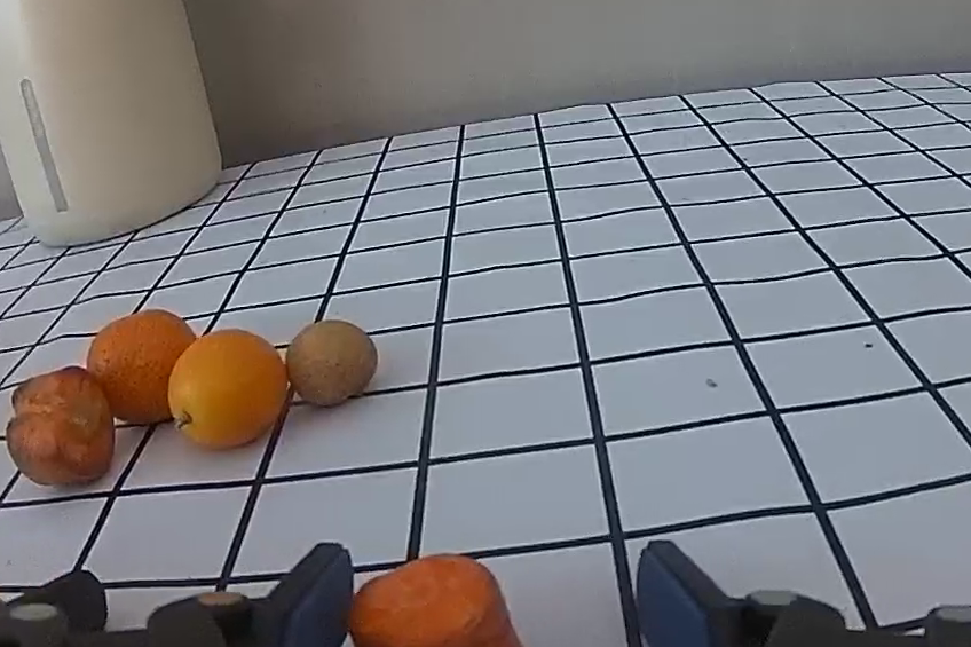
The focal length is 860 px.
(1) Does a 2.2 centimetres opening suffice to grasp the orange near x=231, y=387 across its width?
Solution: No.
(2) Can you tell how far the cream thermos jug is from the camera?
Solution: Approximately 41 centimetres.
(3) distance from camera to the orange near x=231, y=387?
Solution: Approximately 23 centimetres.
